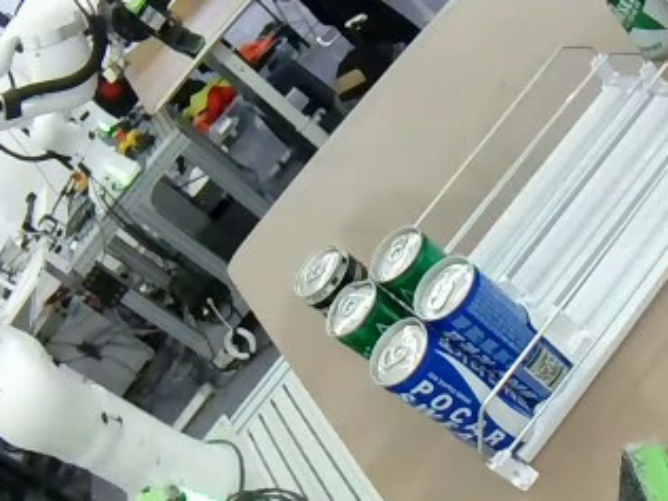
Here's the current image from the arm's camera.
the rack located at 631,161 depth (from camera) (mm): 653
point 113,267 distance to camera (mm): 3108
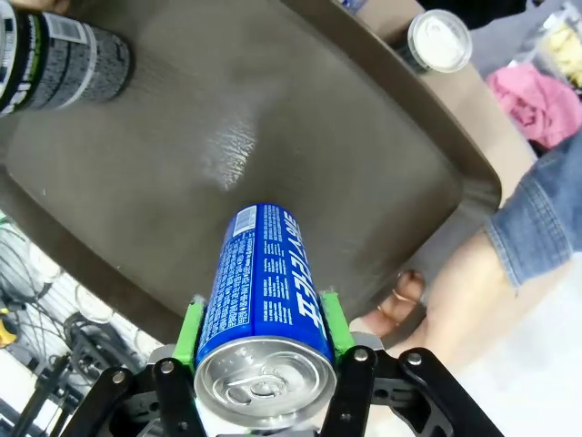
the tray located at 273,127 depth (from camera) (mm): 230
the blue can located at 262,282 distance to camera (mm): 124
